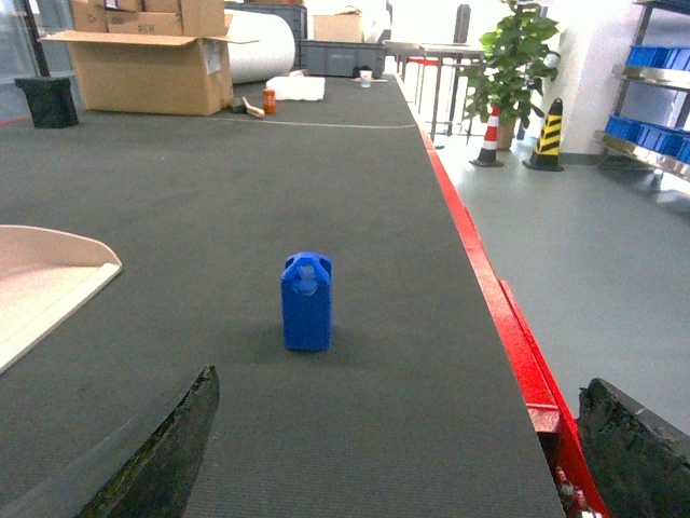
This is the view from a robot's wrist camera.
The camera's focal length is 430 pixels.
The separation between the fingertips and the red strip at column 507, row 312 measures 0.43 meters.
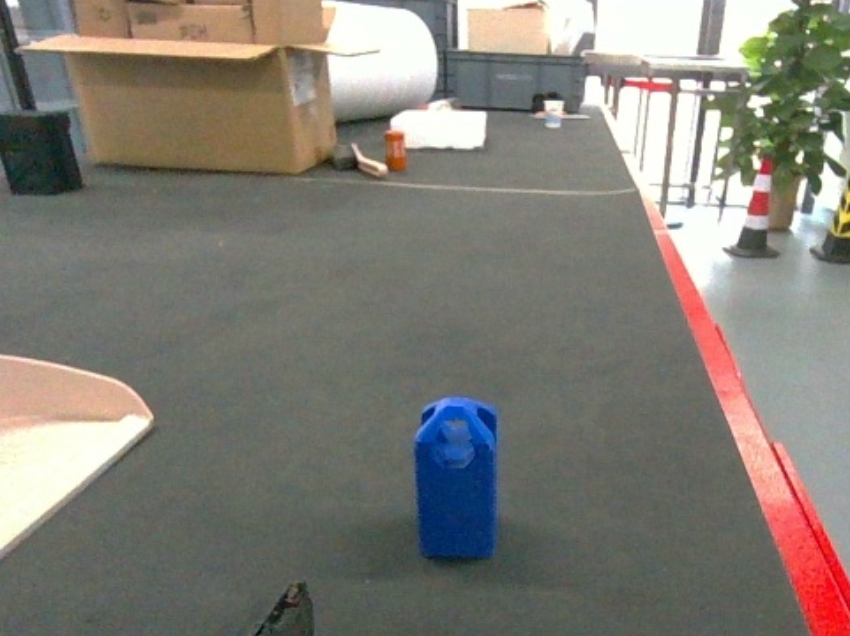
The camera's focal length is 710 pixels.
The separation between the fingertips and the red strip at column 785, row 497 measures 0.43 meters.
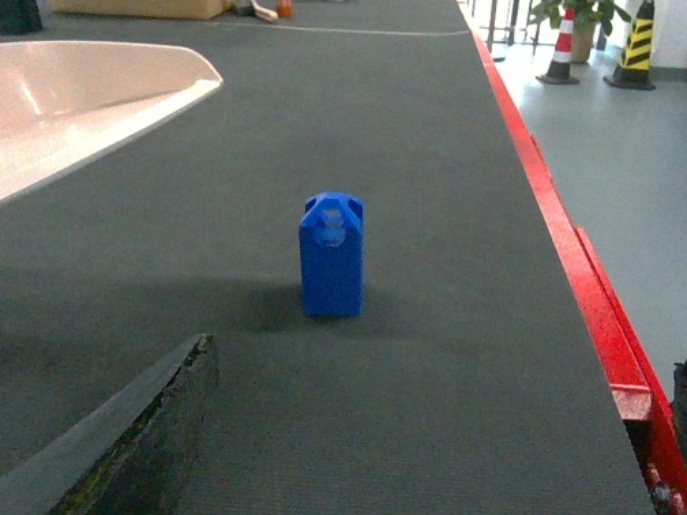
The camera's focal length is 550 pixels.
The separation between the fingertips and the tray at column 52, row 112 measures 0.42 meters.
